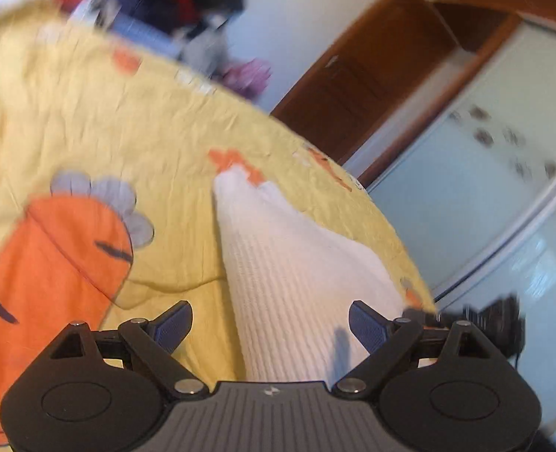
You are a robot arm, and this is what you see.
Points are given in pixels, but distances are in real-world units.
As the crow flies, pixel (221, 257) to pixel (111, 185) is 0.115 meters.
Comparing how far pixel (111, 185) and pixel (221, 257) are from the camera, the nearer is pixel (111, 185).
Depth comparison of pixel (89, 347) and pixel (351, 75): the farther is pixel (351, 75).
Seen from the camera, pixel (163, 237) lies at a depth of 0.207 meters.
